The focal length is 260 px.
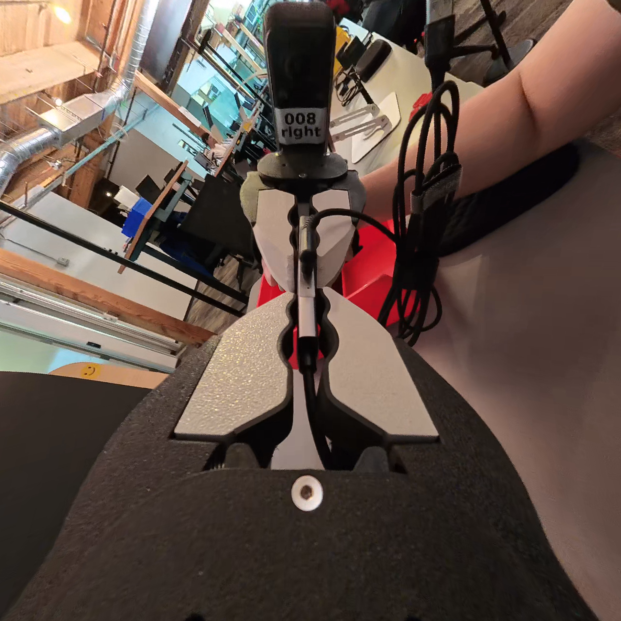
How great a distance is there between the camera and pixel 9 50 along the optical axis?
10.548 feet

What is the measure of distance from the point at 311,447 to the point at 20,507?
13.36 inches

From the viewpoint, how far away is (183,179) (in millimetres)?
2697

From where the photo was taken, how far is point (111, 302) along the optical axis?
2.612 m

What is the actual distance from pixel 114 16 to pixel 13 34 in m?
1.476

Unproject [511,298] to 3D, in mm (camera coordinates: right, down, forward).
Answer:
(212, -13, 275)

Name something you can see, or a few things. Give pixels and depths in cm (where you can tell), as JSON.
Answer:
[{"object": "slim silver hub", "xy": [306, 310], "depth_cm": 11.0}, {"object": "bundled black cable coil", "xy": [423, 215]}, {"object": "black usb-c plug", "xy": [307, 257], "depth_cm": 12.4}, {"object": "pale tabletop", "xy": [537, 302], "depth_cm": 25.6}]

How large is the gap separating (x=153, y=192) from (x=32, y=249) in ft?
10.347

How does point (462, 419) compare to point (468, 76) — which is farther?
point (468, 76)

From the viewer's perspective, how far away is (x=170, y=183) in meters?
2.451

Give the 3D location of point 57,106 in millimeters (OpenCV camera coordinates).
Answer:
(-3582, -2878, 3683)

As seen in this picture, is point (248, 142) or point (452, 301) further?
point (248, 142)

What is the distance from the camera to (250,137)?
14.812ft

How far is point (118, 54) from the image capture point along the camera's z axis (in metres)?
4.228

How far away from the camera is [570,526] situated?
0.182 meters

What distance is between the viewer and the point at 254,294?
87.2cm

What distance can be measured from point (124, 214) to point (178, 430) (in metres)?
2.722

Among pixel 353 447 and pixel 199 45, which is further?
pixel 199 45
